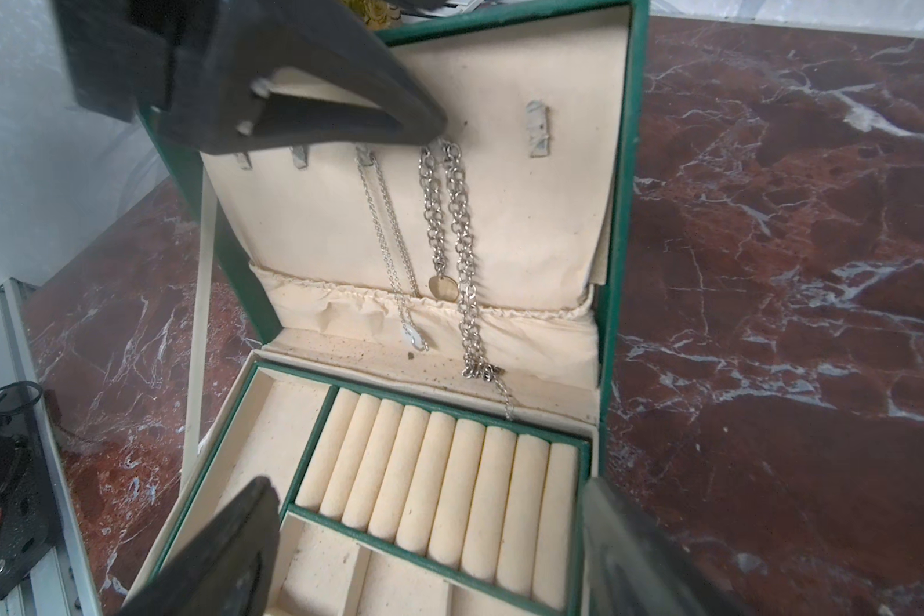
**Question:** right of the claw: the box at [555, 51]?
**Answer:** Yep

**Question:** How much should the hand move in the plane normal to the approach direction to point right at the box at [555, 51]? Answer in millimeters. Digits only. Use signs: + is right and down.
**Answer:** (41, -91)

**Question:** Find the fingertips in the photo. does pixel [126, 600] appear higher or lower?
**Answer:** Lower

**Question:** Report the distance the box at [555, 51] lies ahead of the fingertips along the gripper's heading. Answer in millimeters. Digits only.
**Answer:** 85

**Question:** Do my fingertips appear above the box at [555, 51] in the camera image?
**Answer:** Nope

